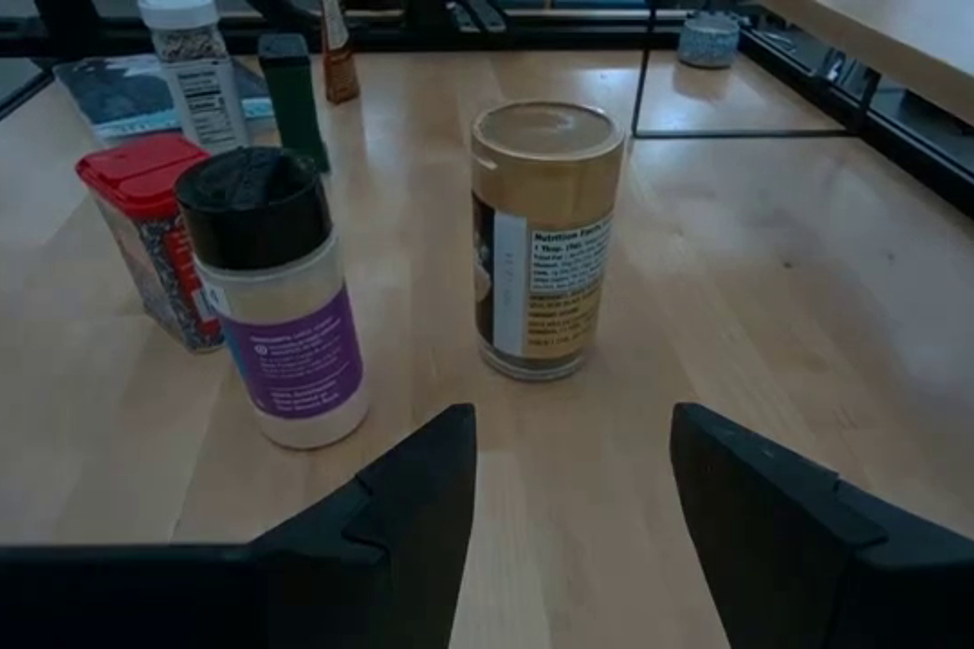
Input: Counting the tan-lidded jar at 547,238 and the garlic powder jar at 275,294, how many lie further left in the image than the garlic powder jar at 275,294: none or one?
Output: none
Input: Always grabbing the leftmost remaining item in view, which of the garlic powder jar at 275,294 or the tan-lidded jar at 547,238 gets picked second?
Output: the tan-lidded jar
